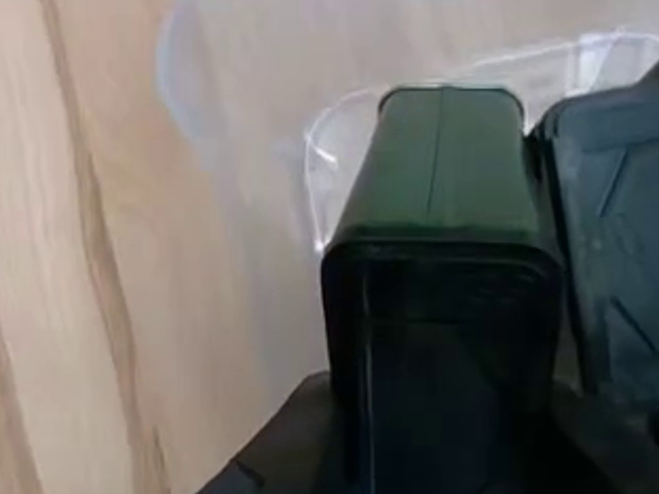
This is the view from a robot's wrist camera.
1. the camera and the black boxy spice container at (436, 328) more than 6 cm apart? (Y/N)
Y
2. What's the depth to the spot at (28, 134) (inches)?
about 9.5 in
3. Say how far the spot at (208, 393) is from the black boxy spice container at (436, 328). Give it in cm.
about 15.3 cm
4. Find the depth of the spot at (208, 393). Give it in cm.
about 22.5 cm
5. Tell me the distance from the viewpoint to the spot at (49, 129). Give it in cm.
about 23.9 cm
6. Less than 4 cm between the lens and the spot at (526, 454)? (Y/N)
N
